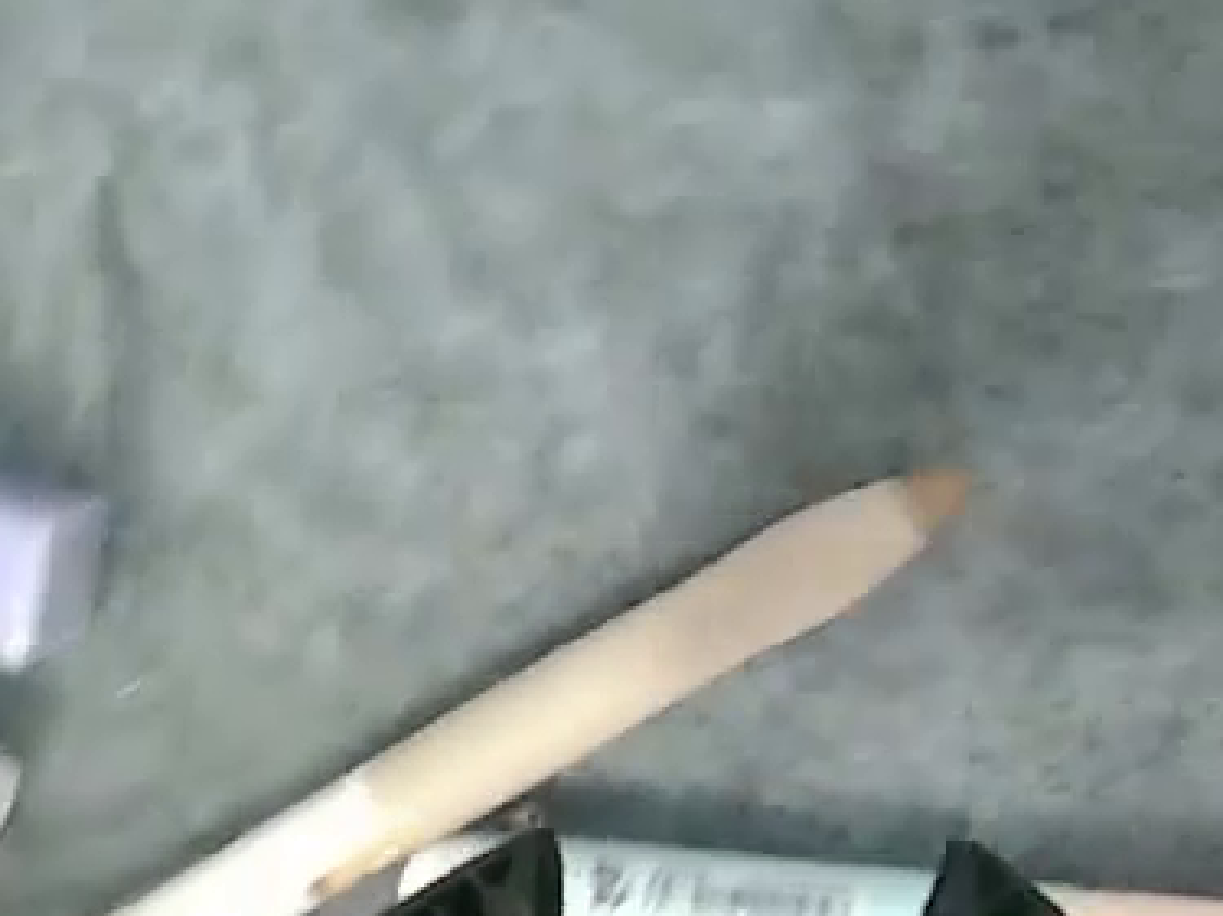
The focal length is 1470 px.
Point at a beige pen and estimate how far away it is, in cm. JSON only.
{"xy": [794, 578], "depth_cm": 15.2}
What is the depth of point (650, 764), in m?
0.159
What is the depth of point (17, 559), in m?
0.151
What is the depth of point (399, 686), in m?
0.160
